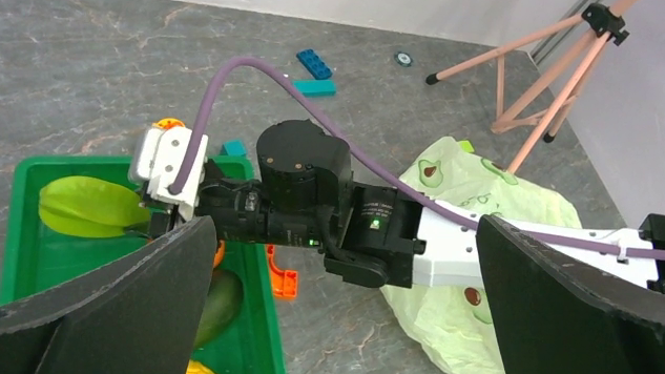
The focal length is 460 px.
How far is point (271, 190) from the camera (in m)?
0.353
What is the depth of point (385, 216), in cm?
38.6
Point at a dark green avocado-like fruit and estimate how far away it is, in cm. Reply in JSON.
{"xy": [222, 308], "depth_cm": 47.4}
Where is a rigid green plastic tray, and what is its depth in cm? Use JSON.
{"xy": [48, 256], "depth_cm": 48.1}
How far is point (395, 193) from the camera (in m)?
0.398
